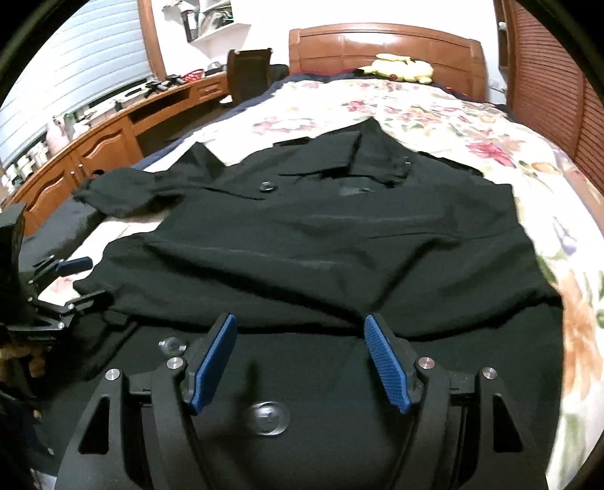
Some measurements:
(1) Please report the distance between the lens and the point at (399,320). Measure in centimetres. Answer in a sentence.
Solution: The distance from the camera to the point at (399,320) is 13.6cm.
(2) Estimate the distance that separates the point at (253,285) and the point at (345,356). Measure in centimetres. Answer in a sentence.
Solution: A straight line from the point at (253,285) to the point at (345,356) would be 7.6cm long.
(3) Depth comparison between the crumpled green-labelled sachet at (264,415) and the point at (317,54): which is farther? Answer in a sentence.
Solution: I can't answer that: there isn't a crumpled green-labelled sachet in the photo.
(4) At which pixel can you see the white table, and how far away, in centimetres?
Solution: I can't spot any white table.
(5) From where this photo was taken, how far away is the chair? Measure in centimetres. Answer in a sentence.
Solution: The camera sees the chair at a depth of 94.3cm.
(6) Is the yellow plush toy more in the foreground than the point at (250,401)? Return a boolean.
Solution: False
